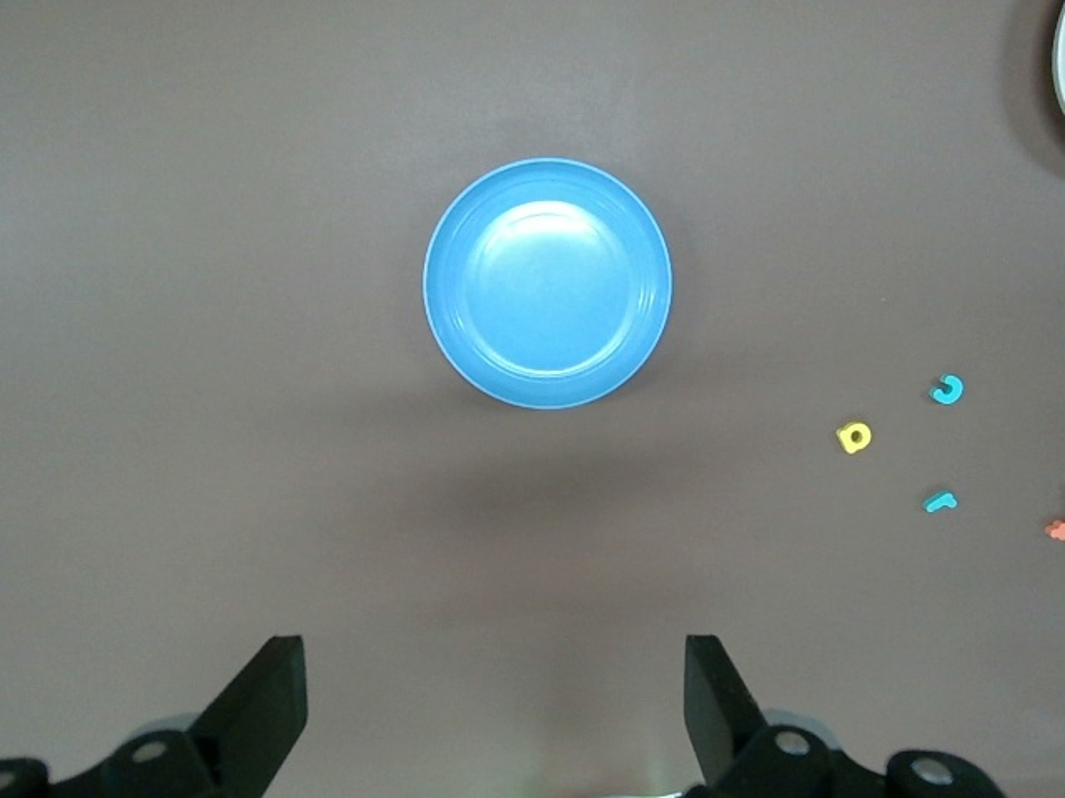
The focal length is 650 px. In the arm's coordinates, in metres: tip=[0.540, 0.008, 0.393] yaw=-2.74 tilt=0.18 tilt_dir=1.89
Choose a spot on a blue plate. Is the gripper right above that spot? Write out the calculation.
Blue plate: pixel (549, 283)
Going straight down, the gripper lands at: (531, 354)
Error right in the image ≈ 0.016 m
Error up in the image ≈ 0.058 m
Image right, in the arm's axes = (cos(yaw), sin(yaw)) = (cos(-2.74), sin(-2.74)) = (-0.920, -0.391)
Image up, in the arm's axes = (-sin(yaw), cos(yaw)) = (0.391, -0.920)
Move = error right · image right + error up · image up = 0.016 · (-0.920, -0.391) + 0.058 · (0.391, -0.920) = (0.008, -0.060) m
Target = tip + move = (0.540, 0.008) + (0.008, -0.060) = (0.548, -0.052) m
Length of the move = √(0.008² + (-0.060)²) = 0.061 m
Lined up (within 0.02 m)? 0.061 ≥ 0.02, so no
